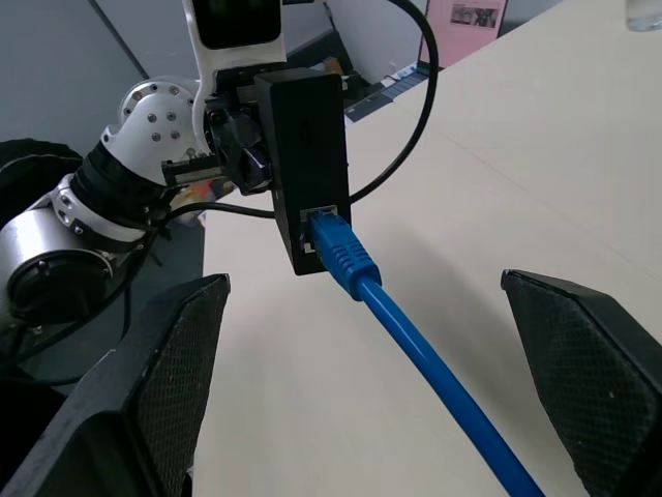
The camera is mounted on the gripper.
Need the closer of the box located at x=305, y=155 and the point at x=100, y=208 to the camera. The box located at x=305, y=155 is closer to the camera.
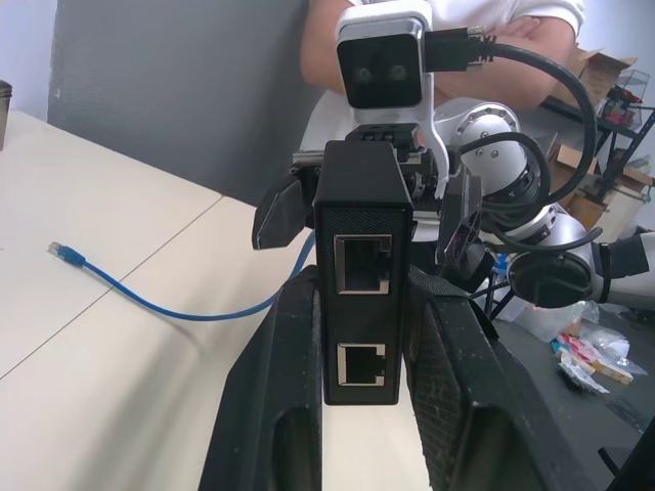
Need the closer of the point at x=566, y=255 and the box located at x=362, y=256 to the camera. The box located at x=362, y=256 is closer to the camera.
